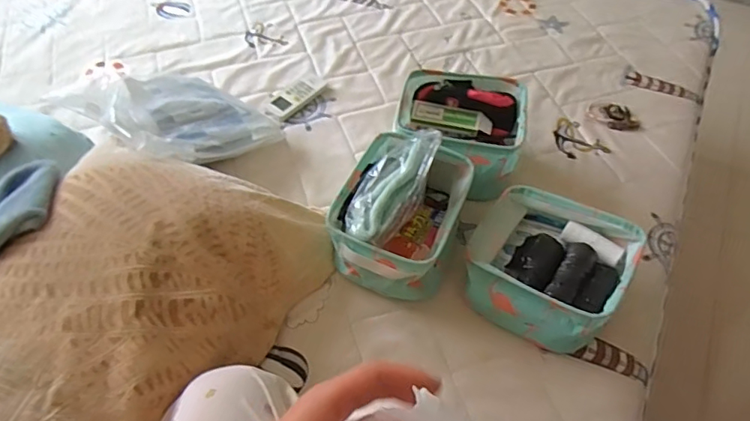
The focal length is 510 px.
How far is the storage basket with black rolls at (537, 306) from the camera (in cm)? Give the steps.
Edges: (475, 228), (620, 302)
Real span ≈ 22.9 cm
Apparent span = √((620 - 475)² + (302 - 228)²) = 163 px
Depth = focal length × real span / apparent span = 510 × 22.9 / 163 = 71.7 cm
